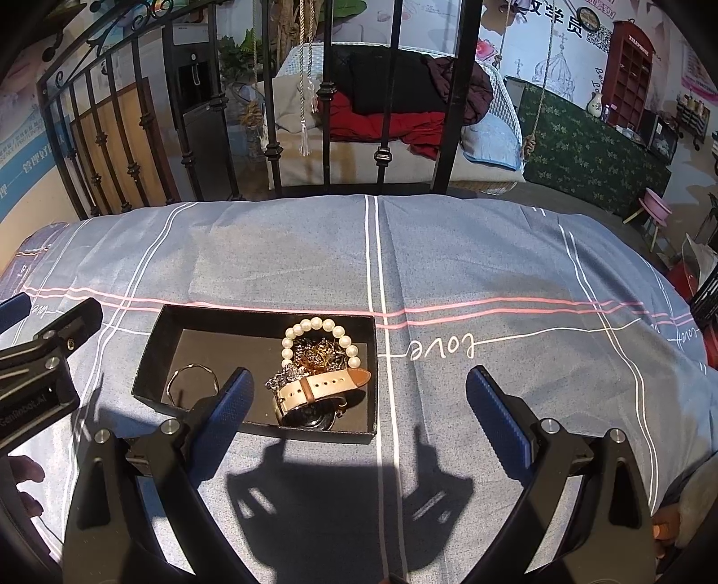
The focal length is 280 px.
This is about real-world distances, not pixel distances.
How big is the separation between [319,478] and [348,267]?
0.214 metres

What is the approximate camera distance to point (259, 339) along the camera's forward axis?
24.3cm

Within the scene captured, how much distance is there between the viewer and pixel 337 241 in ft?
1.083

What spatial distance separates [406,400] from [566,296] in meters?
0.251

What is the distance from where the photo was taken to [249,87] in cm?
141.0

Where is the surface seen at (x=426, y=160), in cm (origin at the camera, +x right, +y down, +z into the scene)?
(25.1, -47.8, 91.5)

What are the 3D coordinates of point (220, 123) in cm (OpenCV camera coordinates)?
(-66.9, -81.2, 103.9)

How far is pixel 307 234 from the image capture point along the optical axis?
1.101ft

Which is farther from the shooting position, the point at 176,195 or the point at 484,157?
the point at 484,157

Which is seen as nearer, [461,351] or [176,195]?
[461,351]

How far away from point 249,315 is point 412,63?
1.252 meters

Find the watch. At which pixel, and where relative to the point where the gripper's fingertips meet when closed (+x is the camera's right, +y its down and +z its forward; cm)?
[313, 391], offset (-2.8, 2.5, 3.0)

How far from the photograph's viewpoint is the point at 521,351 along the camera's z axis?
0.738ft

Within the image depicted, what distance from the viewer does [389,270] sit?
30.2 centimetres

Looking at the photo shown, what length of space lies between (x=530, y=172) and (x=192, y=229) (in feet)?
6.829

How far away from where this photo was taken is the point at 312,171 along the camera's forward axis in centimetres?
95.0

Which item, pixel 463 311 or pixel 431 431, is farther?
pixel 463 311

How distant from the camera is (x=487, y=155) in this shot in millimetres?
880
